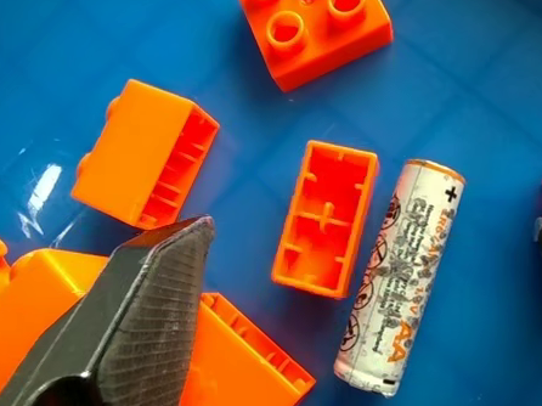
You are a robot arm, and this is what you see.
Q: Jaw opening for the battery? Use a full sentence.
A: The estimated width of the battery is 1.3 cm.
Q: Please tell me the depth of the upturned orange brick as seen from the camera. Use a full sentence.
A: From where the picture was taken, the upturned orange brick is about 10.5 cm away.
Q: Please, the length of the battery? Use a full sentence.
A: At full length, the battery measures close to 4.7 cm.
